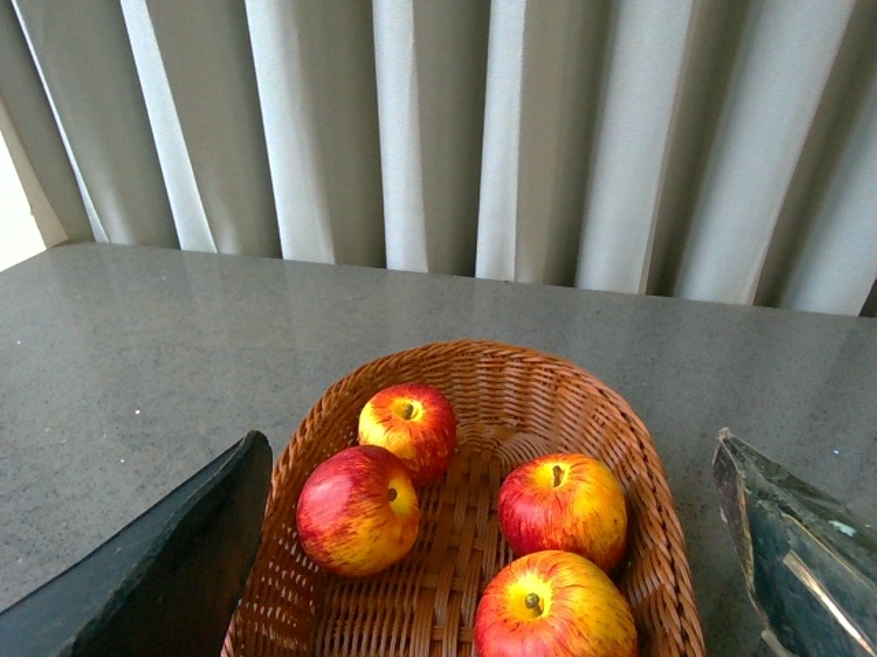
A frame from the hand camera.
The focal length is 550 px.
Q: Is the apple at (358, 512) more than 3 centimetres wide, edge to edge?
A: Yep.
Q: Of the two, the apple at (358, 512) and the basket, which is closest to the camera?
A: The apple.
